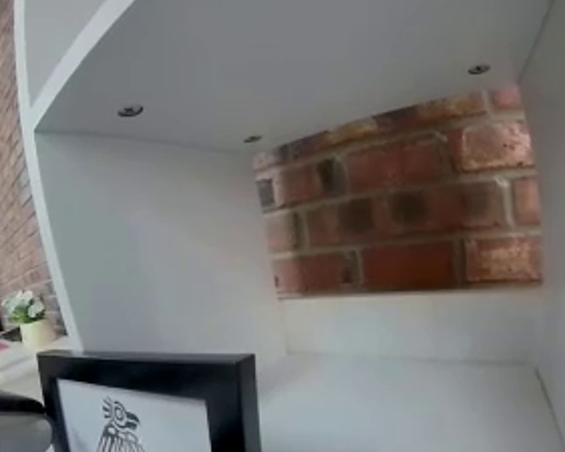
[request] The spot at 463,99 vs the spot at 59,268: how much deeper into the scene is the first in centimeters?
[reply] 17.8cm
[request] Length of the straight line joining the spot at 274,177 and the spot at 318,73 in centimeters?
[reply] 25.2cm
[request] ok so the spot at 318,73 and the spot at 87,370, which one is further away from the camera in this shot
[reply] The spot at 318,73
